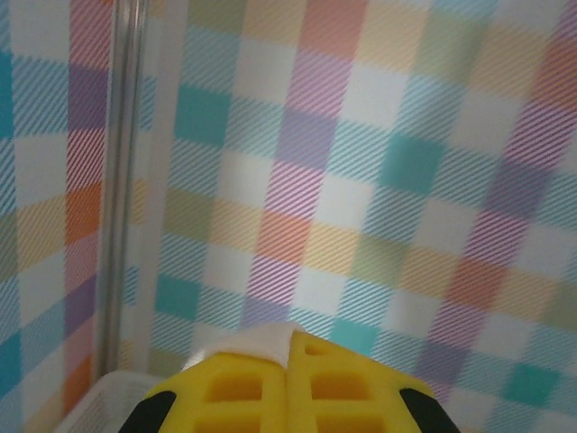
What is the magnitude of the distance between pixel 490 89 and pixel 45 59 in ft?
1.96

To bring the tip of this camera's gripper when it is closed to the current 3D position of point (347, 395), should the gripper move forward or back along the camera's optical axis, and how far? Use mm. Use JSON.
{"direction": "back", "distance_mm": 19}

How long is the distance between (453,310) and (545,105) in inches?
14.30

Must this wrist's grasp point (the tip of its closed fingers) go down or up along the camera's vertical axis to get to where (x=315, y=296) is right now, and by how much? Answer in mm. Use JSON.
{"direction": "down", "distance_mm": 110}

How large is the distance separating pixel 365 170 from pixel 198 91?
0.30 m

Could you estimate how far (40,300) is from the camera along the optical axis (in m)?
0.50

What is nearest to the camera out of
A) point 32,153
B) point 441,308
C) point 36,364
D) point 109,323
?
point 32,153

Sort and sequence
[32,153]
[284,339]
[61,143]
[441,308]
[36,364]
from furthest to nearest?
[441,308] → [36,364] → [61,143] → [32,153] → [284,339]

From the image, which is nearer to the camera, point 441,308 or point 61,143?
point 61,143

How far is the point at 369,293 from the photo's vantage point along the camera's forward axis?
64.3cm

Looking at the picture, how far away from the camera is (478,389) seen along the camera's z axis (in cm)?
68.1

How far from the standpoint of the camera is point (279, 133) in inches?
22.57

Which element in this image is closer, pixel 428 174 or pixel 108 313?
pixel 428 174

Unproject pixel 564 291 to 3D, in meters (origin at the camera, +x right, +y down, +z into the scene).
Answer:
(0.486, 0.128, 0.604)

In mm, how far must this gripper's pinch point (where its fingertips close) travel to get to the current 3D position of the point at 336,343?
633

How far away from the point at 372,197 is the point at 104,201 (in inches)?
17.94

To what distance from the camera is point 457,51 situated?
1.674 ft

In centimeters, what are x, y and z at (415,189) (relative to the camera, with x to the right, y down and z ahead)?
(21.6, -4.6, 57.8)

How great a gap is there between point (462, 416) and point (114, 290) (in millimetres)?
733

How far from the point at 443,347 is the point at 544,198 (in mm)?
316

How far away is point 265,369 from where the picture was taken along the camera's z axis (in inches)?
2.81

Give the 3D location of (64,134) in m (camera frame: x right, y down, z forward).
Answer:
(-0.294, -0.111, 0.471)

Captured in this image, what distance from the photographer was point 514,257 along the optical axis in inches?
23.42

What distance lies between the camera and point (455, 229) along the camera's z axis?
0.59 m

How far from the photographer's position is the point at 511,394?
2.222 feet

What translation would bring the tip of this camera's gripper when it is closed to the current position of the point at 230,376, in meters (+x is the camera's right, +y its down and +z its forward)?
(-0.012, -0.003, -0.021)

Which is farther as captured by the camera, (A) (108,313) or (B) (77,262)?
(A) (108,313)
